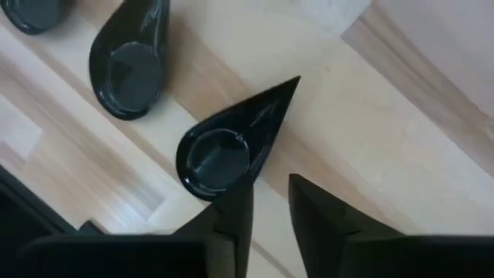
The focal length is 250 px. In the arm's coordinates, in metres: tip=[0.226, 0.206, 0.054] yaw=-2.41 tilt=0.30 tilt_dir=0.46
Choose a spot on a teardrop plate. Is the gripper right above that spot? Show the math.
Teardrop plate: at (225, 147)
Spot straight below the gripper: (290, 149)
Error right in the picture ≈ -0.029 m
Error up in the picture ≈ 0.010 m
Picture right, in the arm's axes = (cos(yaw), sin(yaw)) = (cos(-2.41), sin(-2.41)) = (-0.744, -0.668)
Picture up, in the arm's axes = (-sin(yaw), cos(yaw)) = (0.668, -0.744)
Move = error right * picture right + error up * picture up = -0.029 * (-0.744, -0.668) + 0.010 * (0.668, -0.744) = (0.028, 0.012) m
Target = tip + move = (0.226, 0.206) + (0.028, 0.012) = (0.254, 0.218) m
Length of the move = sqrt(0.028^2 + 0.012^2) = 0.030 m
Lined up (within 0.02 m)? 0.030 >= 0.02, so no
